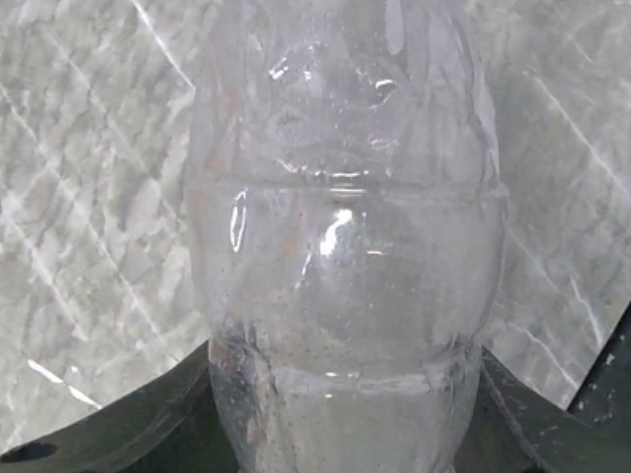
farther from camera (the spot at [496, 306] vs the spot at [85, 19]):
The spot at [85, 19].
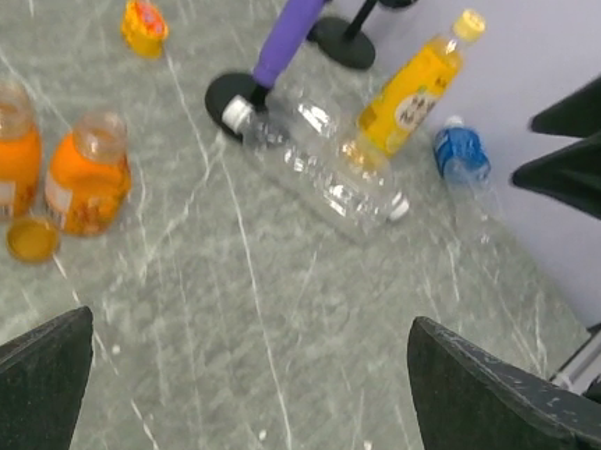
farther from camera (the spot at [388, 269] vs the spot at [289, 29]):
The spot at [388, 269].
